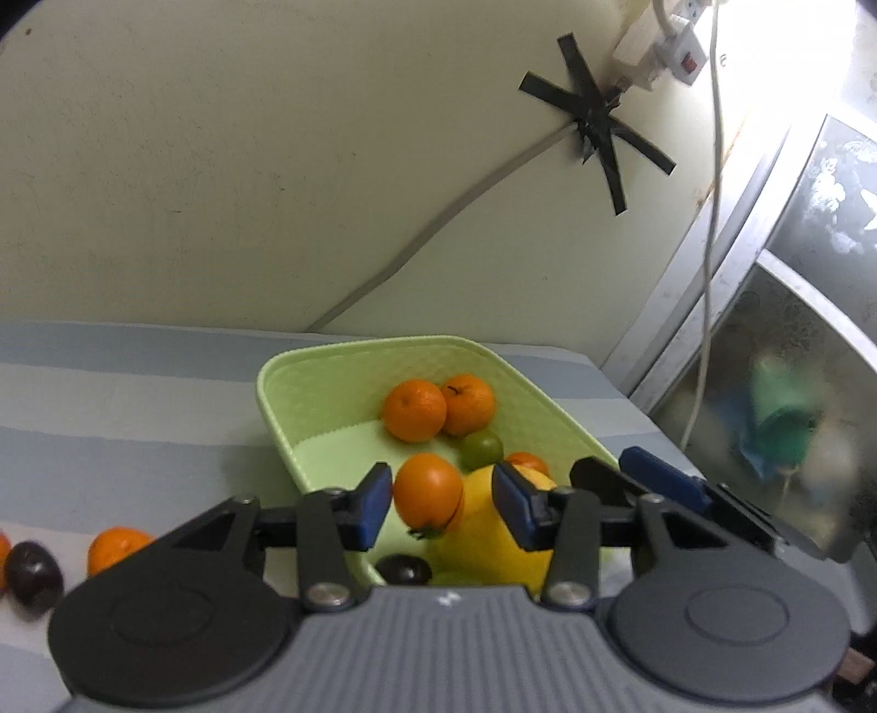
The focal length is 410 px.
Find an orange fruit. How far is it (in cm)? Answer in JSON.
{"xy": [428, 490], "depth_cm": 14.2}
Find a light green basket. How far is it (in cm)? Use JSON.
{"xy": [285, 384], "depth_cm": 19.8}
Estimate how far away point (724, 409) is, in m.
0.478
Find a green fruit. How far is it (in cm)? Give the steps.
Location: (481, 447)
Edges: (458, 457), (501, 442)
Apparent size = √((501 - 458)² + (457 - 442)²) = 46 px
Actual size ≈ 2.8 cm
Depth = focal length · actual size / apparent size = 410 · 2.8 / 46 = 25.0 cm
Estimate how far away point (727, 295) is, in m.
0.457
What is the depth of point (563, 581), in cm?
6.3
